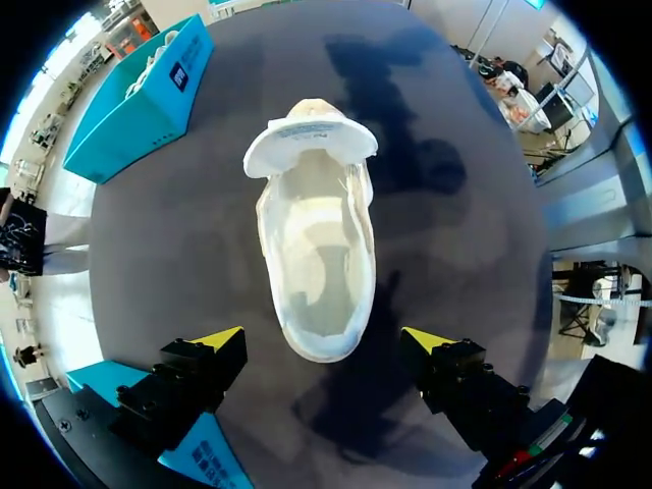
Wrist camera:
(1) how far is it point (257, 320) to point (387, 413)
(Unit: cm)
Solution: Going straight from point (257, 320) to point (387, 413) covers 22.1 cm.
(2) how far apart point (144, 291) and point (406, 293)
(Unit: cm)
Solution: A string stretched from point (144, 291) to point (406, 293) would measure 39.2 cm.
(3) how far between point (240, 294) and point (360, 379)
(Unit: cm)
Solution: Going straight from point (240, 294) to point (360, 379) covers 18.4 cm.
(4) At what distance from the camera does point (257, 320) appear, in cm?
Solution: The distance between the camera and point (257, 320) comes out to 24.6 cm.
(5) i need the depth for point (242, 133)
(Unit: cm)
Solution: The distance from the camera to point (242, 133) is 27.6 cm.
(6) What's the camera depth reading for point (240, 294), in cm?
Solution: The picture puts point (240, 294) at a depth of 25.0 cm.
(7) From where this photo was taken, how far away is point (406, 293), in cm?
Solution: The camera sees point (406, 293) at a depth of 24.4 cm.
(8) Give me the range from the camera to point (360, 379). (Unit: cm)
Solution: The camera is separated from point (360, 379) by 23.4 cm.
